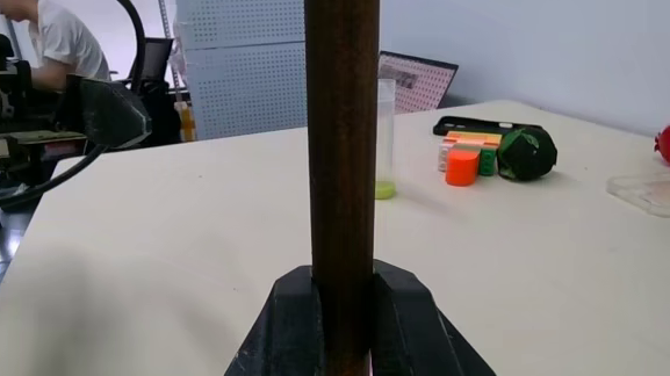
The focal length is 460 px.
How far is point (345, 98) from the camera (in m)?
0.074
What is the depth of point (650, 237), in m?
0.374
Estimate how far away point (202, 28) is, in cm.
132.6
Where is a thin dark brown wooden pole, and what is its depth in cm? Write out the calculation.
Position in the image: (341, 132)
Edge pixels: (311, 236), (373, 236)
Apparent size = 373 - 311 = 62 px
True size ≈ 1.1 cm
Depth = focal length × true size / apparent size = 460 × 1.1 / 62 = 8.2 cm
